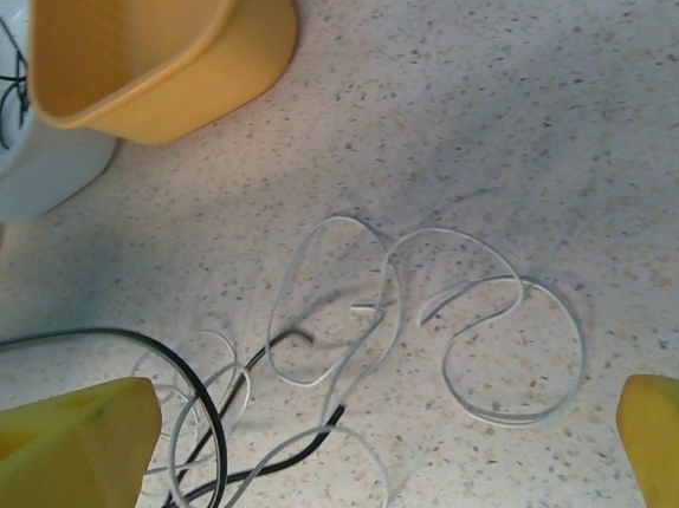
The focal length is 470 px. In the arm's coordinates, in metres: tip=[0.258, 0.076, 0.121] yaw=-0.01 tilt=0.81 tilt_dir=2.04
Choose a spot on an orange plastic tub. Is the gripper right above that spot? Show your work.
Orange plastic tub: at (159, 36)
Going straight down, the gripper lands at: (503, 371)
Offset right in the image ≈ -0.226 m
Offset up in the image ≈ 0.226 m
Image right, in the arm's axes = (cos(yaw), sin(yaw)) = (cos(-0.01), sin(-0.01)) = (1.000, -0.010)
Image up, in the arm's axes = (-sin(yaw), cos(yaw)) = (0.010, 1.000)
Move = offset right · image right + offset up · image up = -0.226 · (1.000, -0.010) + 0.226 · (0.010, 1.000) = (-0.224, 0.228) m
New position = tip + move = (0.258, 0.076) + (-0.224, 0.228) = (0.034, 0.304) m
Length of the move = √((-0.224)² + 0.228²) = 0.320 m
Lined up (within 0.02 m)? 0.320 ≥ 0.02, so no
